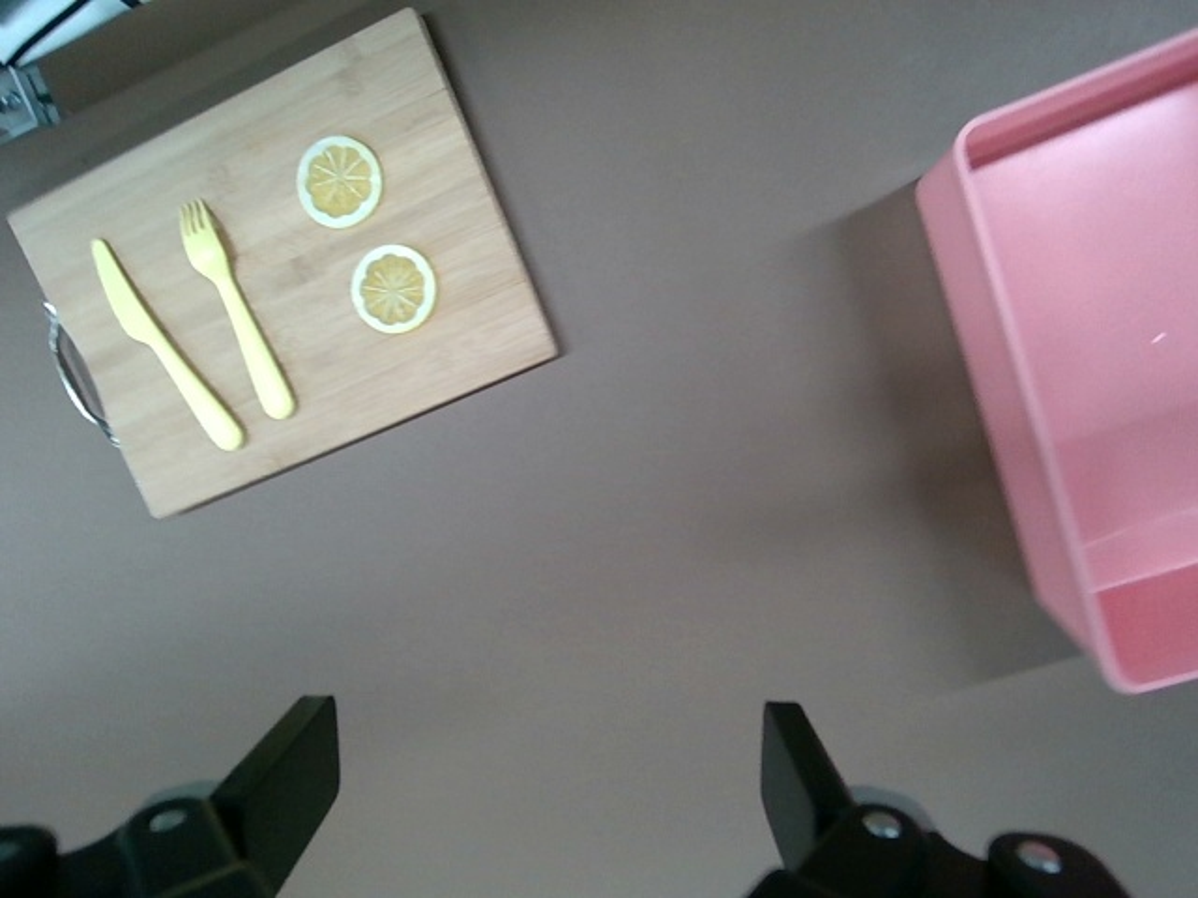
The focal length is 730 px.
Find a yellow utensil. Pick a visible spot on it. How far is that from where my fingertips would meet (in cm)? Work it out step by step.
Where the fingertips would meet: pixel (555, 715), depth ≈ 16.4 cm
Yellow utensil: pixel (201, 242), depth ≈ 49.2 cm
Forward = object depth - fingertip depth = 49.2 - 16.4 = 32.8 cm
Right of the fingertips ≈ -26.5 cm
Down from the fingertips ≈ -20.4 cm
Total distance = √(forward² + right² + down²) = √(32.8² + (-26.5)² + (-20.4)²) = 46.8 cm
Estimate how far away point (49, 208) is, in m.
0.51
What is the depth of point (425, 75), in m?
0.46
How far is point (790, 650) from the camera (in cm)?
51.9
